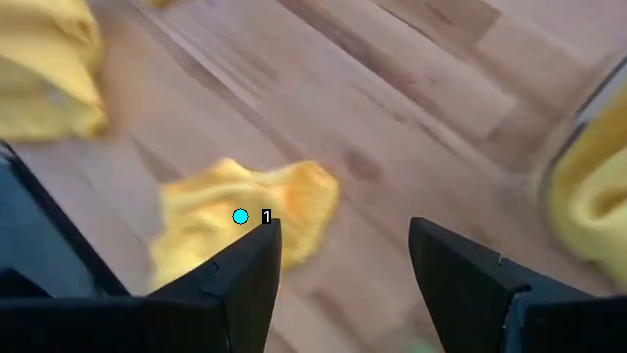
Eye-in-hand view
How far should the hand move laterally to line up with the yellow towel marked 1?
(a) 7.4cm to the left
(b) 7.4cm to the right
(a)
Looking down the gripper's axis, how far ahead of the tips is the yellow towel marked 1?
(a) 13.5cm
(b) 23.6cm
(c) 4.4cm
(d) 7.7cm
(a)
